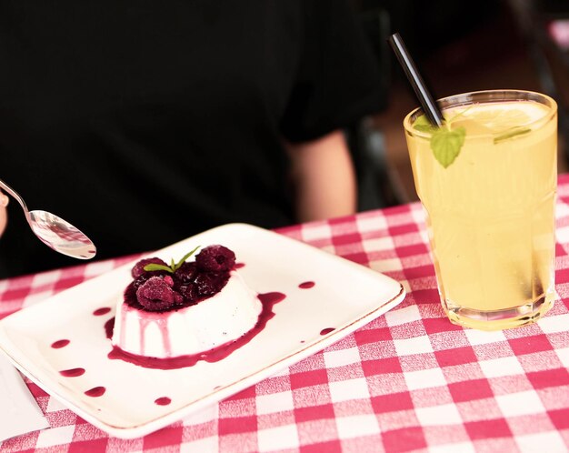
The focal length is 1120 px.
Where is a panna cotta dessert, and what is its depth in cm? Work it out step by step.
Position in the image: (184, 307)
Opposite edges: (114, 327), (250, 288)
Apparent size = sqrt((250 - 114)**2 + (327 - 288)**2) = 141 px
Real size ~ 8.2 cm
Depth = focal length * real size / apparent size = 1120 * 8.2 / 141 = 65.1 cm
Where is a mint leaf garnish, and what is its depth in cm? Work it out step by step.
Position in the image: (172, 264)
Opposite edges: (145, 270), (199, 246)
Apparent size = sqrt((199 - 145)**2 + (270 - 246)**2) = 59 px
Real size ~ 3.4 cm
Depth = focal length * real size / apparent size = 1120 * 3.4 / 59 = 64.5 cm
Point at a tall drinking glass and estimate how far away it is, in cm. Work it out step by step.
Position in the image: (489, 203)
Opposite edges: (482, 92), (498, 328)
Apparent size = sqrt((498 - 482)**2 + (328 - 92)**2) = 237 px
Real size ~ 12.8 cm
Depth = focal length * real size / apparent size = 1120 * 12.8 / 237 = 60.5 cm
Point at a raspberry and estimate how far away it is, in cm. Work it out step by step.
Position in the image: (158, 295)
Opposite edges: (136, 292), (183, 297)
Apparent size = sqrt((183 - 136)**2 + (297 - 292)**2) = 47 px
Real size ~ 2.7 cm
Depth = focal length * real size / apparent size = 1120 * 2.7 / 47 = 64.3 cm
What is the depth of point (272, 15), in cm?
91.6
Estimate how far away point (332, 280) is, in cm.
69.2
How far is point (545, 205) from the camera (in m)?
0.610
